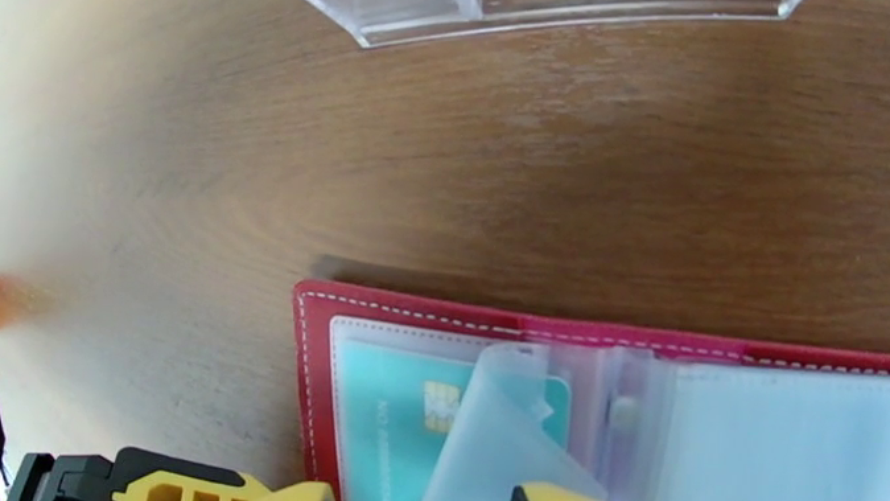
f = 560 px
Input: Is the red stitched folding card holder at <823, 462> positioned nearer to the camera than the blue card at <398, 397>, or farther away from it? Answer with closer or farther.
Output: Closer.
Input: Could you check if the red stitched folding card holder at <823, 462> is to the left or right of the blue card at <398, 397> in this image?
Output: Right.
